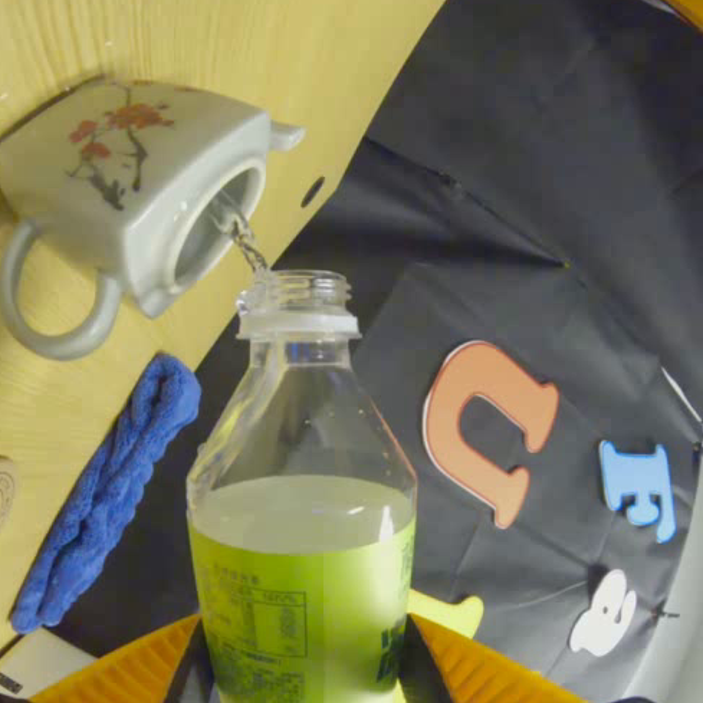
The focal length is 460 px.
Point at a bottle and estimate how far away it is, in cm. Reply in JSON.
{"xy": [302, 476], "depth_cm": 10.6}
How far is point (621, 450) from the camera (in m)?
1.006
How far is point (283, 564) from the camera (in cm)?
9.9
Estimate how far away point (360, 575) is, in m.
0.102
